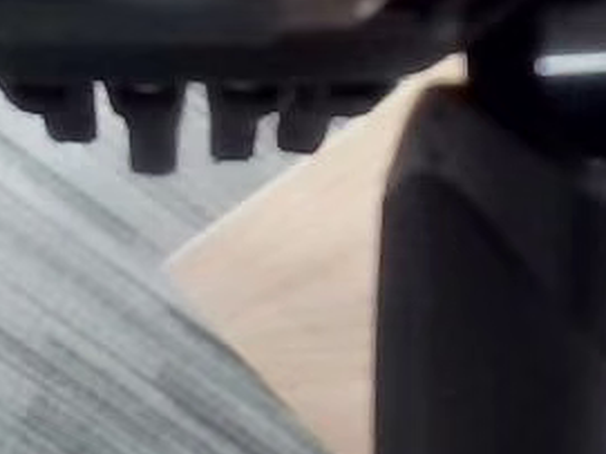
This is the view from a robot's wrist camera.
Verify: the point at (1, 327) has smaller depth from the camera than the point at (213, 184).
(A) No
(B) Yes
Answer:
B
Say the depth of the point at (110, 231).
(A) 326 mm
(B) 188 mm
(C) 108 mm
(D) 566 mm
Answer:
D
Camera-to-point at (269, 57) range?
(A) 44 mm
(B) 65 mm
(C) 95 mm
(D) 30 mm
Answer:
B
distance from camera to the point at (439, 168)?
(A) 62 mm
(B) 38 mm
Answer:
A
